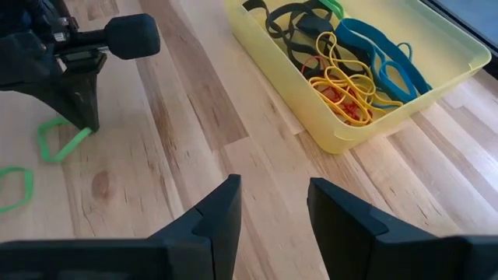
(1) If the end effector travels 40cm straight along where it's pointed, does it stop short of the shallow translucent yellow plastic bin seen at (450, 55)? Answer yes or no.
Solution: no
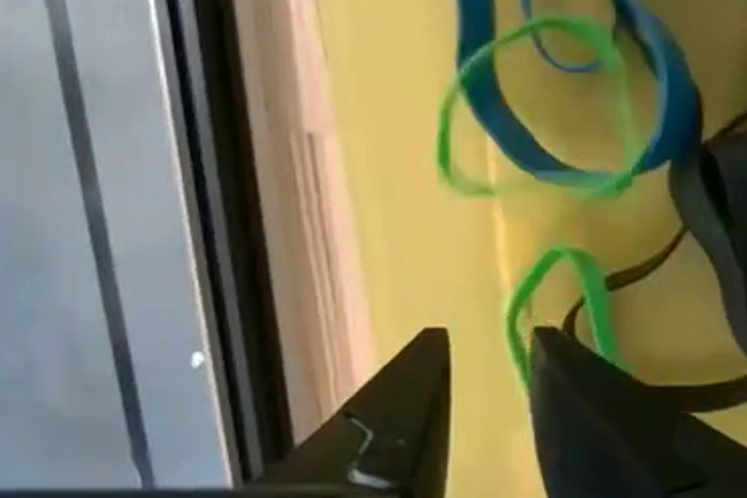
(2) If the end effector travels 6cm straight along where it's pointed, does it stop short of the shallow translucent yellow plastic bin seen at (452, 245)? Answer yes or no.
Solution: yes
